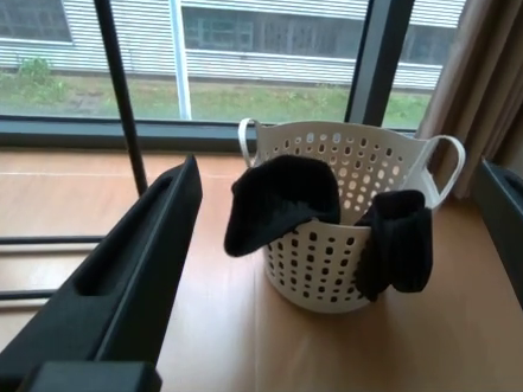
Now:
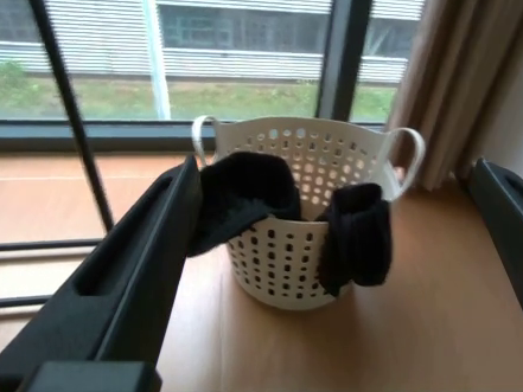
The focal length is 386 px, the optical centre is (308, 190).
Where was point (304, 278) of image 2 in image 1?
[340, 282]
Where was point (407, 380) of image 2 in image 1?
[445, 387]
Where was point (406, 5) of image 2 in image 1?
[441, 12]
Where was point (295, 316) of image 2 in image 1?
[328, 319]
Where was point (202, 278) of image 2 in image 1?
[235, 278]
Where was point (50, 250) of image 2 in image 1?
[86, 248]
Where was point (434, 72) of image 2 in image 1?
[469, 79]
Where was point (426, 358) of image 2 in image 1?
[462, 365]
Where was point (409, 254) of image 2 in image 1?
[439, 259]
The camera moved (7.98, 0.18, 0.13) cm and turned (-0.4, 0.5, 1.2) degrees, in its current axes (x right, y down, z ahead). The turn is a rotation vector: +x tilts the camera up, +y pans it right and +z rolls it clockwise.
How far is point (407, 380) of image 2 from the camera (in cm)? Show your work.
Same point in image 1: (445, 387)
Lens distortion: small
Without the rotation = (445, 387) rotated by (0.4, -0.5, -1.2) degrees = (445, 380)
Disparity in x = 445 - 407 = 38 px
Pixels from centre = 445 - 308 = 137 px
Depth = (focal length × move right - pixels from centre × move ahead) / disparity = (386 × 7.98 - 137 × 0.13) / 38 = (3080.28 - 17.81) / 38 = 3062.47 / 38 = 80.6 cm
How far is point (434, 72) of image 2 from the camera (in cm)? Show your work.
Same point in image 1: (469, 79)
Lens distortion: small
Without the rotation = (469, 79) rotated by (0.4, -0.5, -1.2) degrees = (463, 73)
Disparity in x = 463 - 434 = 29 px
Pixels from centre = 463 - 308 = 155 px
Depth = (focal length × move right - pixels from centre × move ahead) / disparity = (386 × 7.98 - 155 × 0.13) / 29 = (3080.28 - 20.15) / 29 = 3060.13 / 29 = 105.5 cm
